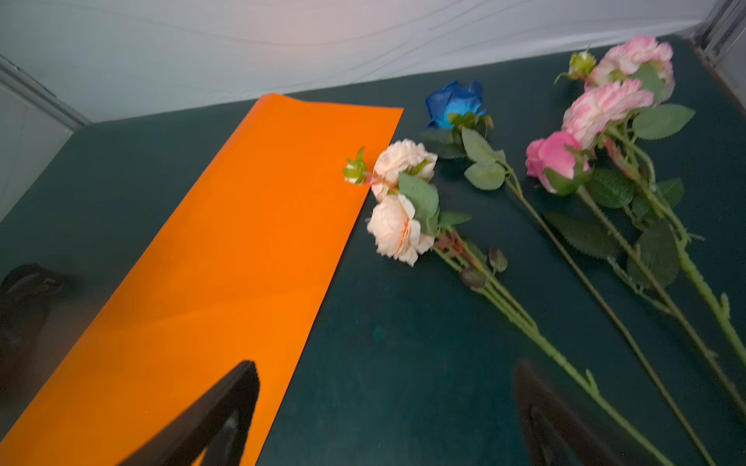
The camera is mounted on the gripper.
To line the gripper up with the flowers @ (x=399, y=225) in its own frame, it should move 23 millimetres right and 30 millimetres down.
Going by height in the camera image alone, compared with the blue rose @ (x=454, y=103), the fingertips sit lower.
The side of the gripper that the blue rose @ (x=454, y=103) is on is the right.
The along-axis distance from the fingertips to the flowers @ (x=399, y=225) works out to 172 millimetres.
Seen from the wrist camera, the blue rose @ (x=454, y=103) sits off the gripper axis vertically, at 70 millimetres up.
